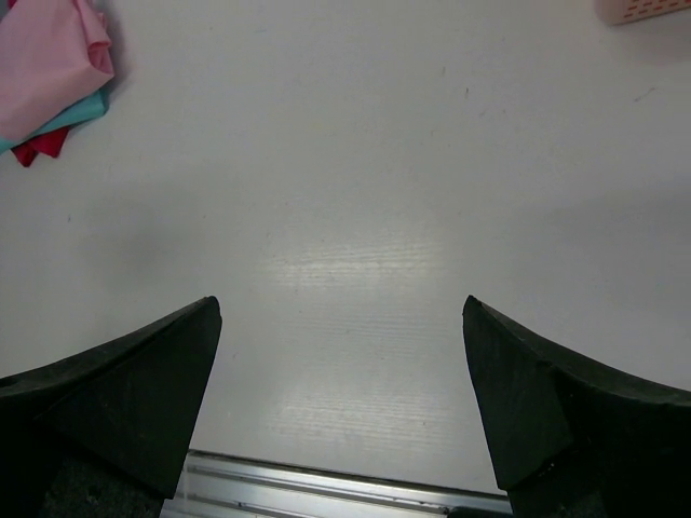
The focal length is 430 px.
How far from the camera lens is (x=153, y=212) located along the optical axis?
574mm

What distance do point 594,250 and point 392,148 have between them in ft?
0.70

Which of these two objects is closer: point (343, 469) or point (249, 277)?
point (343, 469)

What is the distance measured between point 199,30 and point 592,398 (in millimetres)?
671

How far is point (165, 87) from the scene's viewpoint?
0.60 m

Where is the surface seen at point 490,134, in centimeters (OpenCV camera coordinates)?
(12.9, -11.6, 40.1)

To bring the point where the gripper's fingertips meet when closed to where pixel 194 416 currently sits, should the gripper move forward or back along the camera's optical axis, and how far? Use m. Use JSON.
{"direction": "back", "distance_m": 0.021}

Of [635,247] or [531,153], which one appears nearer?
[635,247]

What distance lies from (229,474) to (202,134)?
16.43 inches

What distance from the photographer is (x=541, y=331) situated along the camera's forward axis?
1.184ft

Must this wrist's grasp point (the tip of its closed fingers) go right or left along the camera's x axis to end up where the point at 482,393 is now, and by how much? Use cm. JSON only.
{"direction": "right", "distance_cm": 4.3}

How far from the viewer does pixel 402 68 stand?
44.9 centimetres

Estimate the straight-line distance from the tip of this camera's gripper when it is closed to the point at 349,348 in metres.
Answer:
0.29

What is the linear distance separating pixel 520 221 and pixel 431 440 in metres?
0.21

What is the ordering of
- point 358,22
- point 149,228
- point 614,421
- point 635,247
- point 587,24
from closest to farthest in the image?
point 614,421, point 635,247, point 587,24, point 358,22, point 149,228

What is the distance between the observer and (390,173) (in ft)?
1.44

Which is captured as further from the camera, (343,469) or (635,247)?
(343,469)

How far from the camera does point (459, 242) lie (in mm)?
399

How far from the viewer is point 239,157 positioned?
0.53 metres

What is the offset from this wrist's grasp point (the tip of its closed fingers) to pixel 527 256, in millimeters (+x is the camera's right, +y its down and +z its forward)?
(158, -19, 225)

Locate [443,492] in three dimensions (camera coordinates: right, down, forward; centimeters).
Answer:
(7.9, 21.1, 37.6)

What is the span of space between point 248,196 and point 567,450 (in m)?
0.48

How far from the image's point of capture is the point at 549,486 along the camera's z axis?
0.274 feet

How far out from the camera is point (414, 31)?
1.475ft

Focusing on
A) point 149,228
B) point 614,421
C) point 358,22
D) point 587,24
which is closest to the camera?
point 614,421

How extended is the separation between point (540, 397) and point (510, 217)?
0.32 meters

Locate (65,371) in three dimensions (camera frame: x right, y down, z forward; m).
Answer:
(-0.058, 0.023, 0.084)
